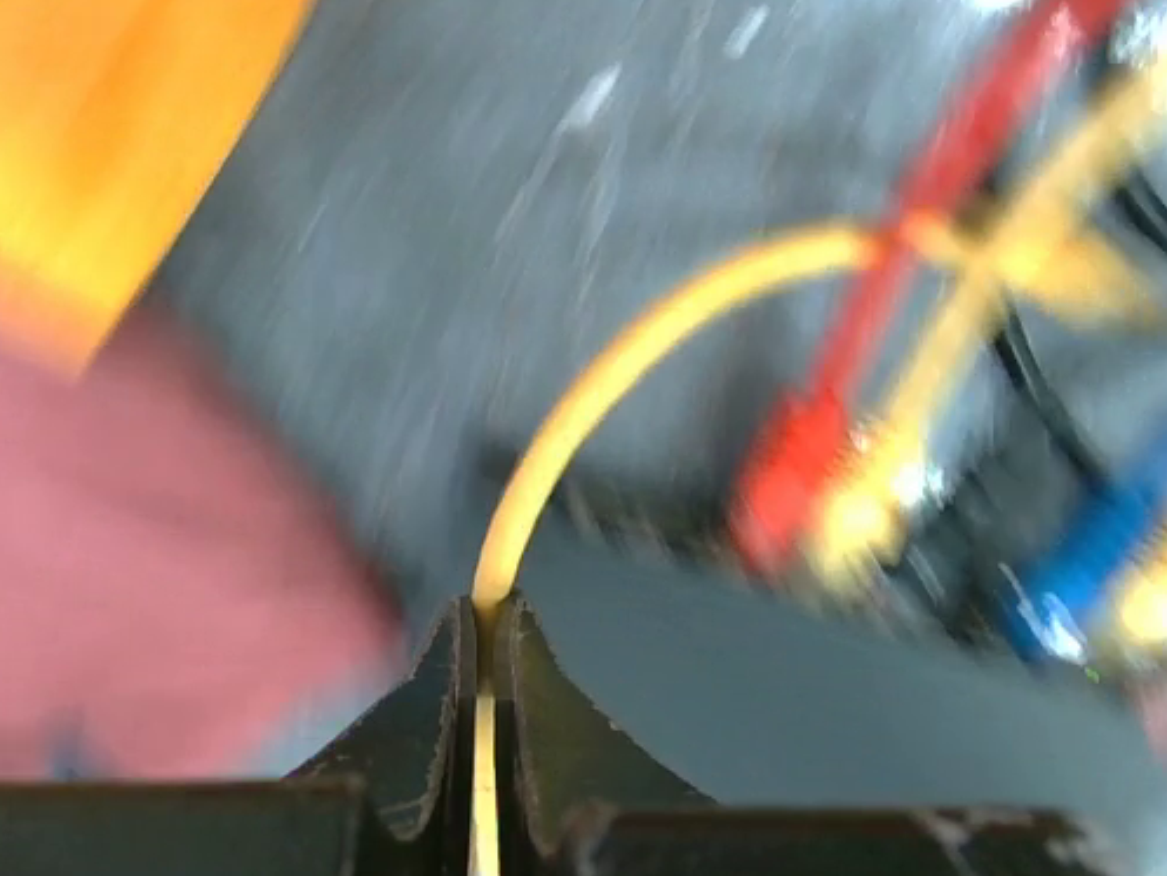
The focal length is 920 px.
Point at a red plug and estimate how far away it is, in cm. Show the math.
Location: (785, 470)
Endpoints: (744, 559), (821, 395)
Span in pixels = √((821 - 744)² + (559 - 395)²) = 181 px
True span ≈ 3.8 cm
Distance = focal length × true span / span in pixels = 920 × 3.8 / 181 = 19.3 cm
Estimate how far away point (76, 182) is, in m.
0.157
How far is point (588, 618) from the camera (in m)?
0.202
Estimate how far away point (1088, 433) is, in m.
0.191
